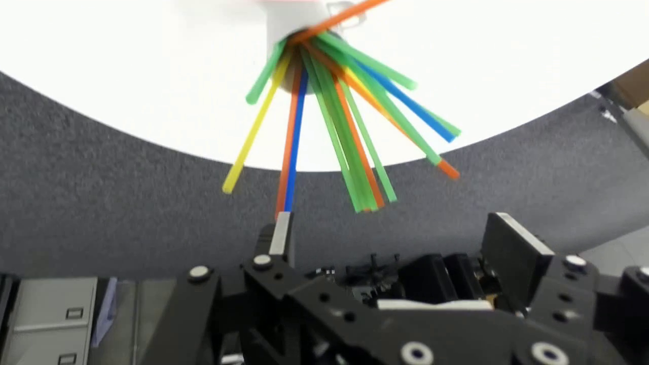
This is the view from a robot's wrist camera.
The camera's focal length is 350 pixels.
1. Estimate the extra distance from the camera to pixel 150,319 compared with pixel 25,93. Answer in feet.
4.9
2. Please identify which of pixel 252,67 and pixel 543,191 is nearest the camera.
pixel 252,67
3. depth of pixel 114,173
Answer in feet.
5.8
